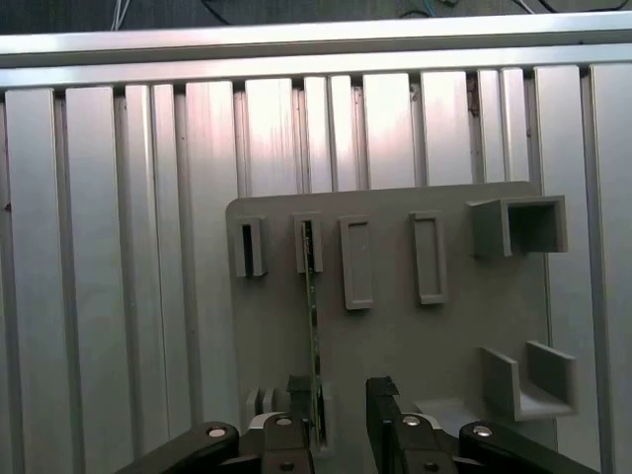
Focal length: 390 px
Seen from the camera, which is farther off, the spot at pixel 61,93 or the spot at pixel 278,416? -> the spot at pixel 61,93
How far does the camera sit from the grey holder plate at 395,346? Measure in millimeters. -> around 256 mm
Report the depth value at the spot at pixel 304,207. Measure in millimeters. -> around 254 mm
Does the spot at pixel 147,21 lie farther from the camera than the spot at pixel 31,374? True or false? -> true
